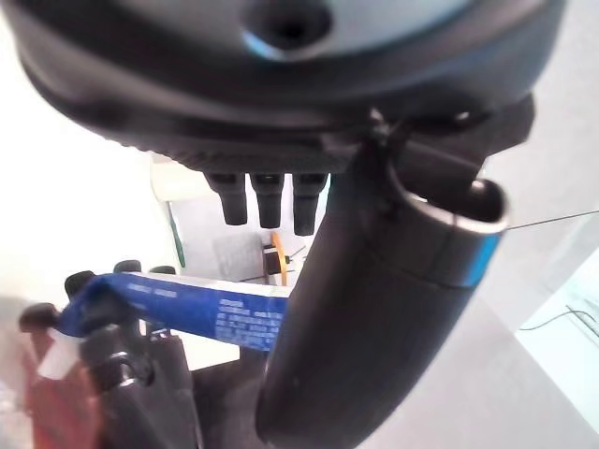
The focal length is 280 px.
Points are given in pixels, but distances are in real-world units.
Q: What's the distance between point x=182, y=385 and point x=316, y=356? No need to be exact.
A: 17 cm.
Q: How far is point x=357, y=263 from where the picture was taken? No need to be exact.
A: 6 cm.
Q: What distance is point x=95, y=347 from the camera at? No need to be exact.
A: 14 cm.
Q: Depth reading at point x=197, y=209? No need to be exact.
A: 66 cm.
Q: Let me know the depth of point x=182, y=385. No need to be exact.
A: 20 cm.
